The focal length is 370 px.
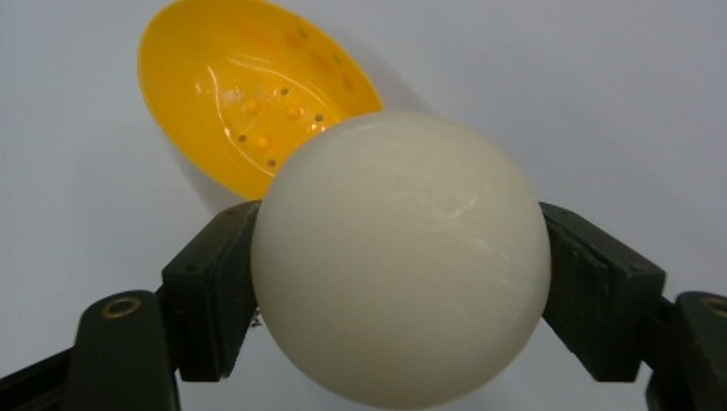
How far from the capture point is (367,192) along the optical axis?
0.08 meters

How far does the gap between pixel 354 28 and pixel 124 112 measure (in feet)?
0.48

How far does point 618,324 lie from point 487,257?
0.99 inches

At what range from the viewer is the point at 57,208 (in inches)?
8.08

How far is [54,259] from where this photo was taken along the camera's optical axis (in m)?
0.20

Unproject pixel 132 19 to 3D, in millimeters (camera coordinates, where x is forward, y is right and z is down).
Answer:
(239, -148, -120)

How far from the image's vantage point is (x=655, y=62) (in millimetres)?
203

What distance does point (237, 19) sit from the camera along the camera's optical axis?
0.17m

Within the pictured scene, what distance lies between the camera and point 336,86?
17.2 centimetres

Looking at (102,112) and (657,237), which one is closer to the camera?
(657,237)

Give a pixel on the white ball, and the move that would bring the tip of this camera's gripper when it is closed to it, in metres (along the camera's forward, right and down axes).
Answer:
(398, 257), offset (-0.038, -0.002, 0.004)

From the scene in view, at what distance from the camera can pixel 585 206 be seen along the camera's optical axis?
0.607 ft

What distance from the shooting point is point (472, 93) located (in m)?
0.21

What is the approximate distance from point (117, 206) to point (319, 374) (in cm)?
17.9

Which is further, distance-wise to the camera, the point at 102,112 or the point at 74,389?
the point at 102,112

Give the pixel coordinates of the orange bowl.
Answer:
(249, 89)

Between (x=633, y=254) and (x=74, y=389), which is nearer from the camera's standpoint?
(x=74, y=389)

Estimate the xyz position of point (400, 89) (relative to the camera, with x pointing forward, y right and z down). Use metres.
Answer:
(0.211, 0.021, -0.065)

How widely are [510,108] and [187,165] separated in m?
0.18
